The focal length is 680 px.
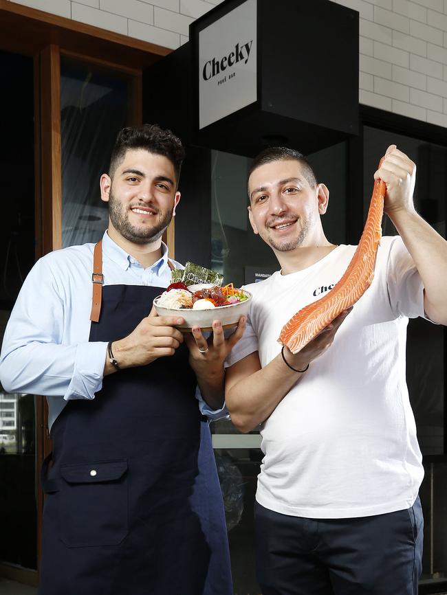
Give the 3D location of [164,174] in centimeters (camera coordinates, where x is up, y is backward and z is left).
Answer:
(34, -185, 16)

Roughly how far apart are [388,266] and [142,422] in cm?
71

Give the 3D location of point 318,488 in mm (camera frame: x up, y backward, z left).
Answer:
(-413, -1463, -204)

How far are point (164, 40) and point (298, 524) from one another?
2380mm

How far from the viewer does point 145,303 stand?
1794 mm

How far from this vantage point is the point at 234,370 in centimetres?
166

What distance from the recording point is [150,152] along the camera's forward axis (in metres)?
1.85

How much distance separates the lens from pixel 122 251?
185 centimetres

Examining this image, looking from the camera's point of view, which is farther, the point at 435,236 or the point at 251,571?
the point at 251,571

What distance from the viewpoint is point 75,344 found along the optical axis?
1659 millimetres

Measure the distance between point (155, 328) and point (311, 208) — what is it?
530mm

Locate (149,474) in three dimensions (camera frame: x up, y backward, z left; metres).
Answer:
(-0.44, -1.67, 0.18)

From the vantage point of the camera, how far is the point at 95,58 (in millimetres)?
3049

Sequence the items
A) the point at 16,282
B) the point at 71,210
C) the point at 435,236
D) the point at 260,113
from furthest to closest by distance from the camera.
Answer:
the point at 16,282, the point at 71,210, the point at 260,113, the point at 435,236

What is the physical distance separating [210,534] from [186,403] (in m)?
0.35

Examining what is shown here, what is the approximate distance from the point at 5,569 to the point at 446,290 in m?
3.18

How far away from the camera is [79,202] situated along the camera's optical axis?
2.96m

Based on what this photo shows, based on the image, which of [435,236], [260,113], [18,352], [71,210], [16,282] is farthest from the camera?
[16,282]

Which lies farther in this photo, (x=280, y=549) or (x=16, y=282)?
(x=16, y=282)

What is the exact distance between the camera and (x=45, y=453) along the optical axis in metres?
2.86

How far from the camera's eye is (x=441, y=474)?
414 cm

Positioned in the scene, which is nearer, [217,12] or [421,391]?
[217,12]

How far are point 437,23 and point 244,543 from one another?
3292 millimetres
